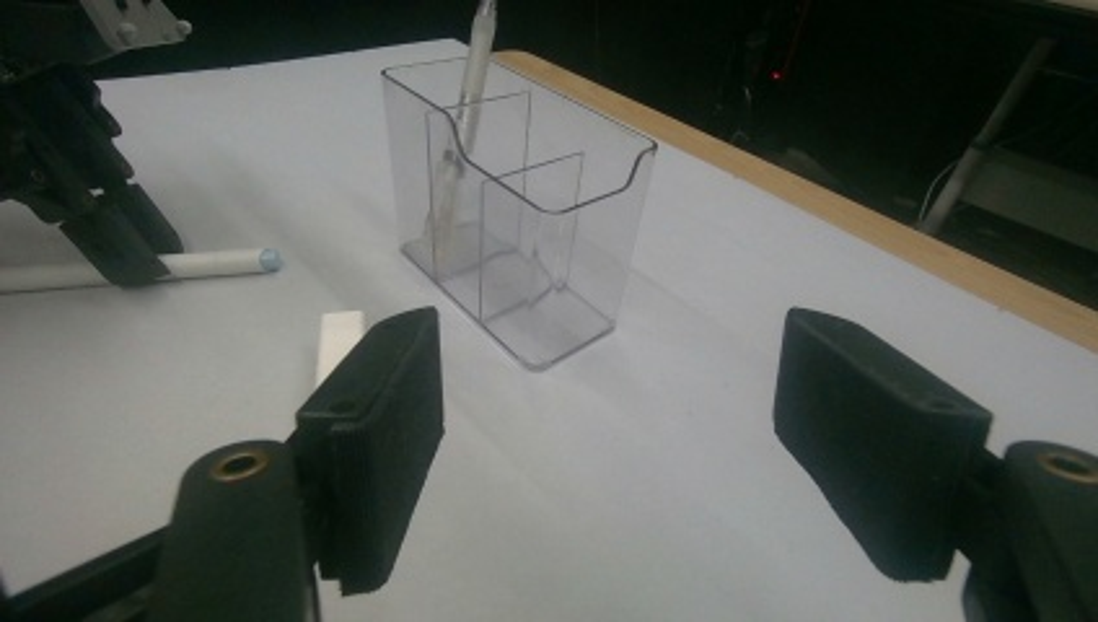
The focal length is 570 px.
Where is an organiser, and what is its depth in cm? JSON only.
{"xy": [519, 198], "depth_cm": 21.6}
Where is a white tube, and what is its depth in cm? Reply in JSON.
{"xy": [257, 260], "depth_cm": 29.5}
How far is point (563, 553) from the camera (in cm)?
19.9
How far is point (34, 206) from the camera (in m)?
0.232
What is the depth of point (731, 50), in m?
1.787
